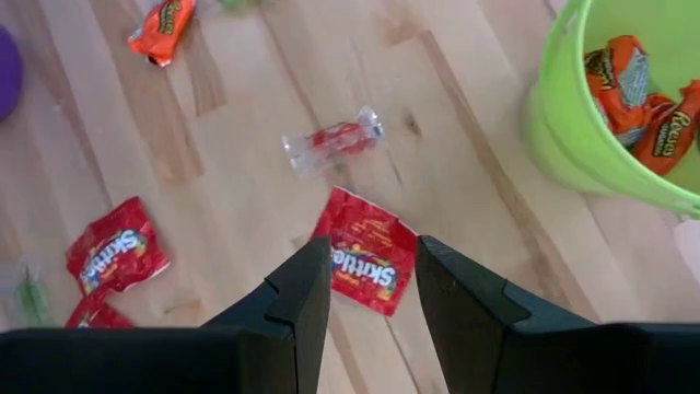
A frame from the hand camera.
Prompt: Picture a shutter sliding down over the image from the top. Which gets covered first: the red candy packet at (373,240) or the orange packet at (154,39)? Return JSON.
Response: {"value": "the orange packet"}

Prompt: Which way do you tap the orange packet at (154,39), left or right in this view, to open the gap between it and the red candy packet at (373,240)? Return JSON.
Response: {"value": "left"}

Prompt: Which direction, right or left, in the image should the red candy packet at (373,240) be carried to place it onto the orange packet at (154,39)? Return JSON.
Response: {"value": "left"}

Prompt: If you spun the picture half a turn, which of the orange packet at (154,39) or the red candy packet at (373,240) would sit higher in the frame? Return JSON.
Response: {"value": "the red candy packet"}

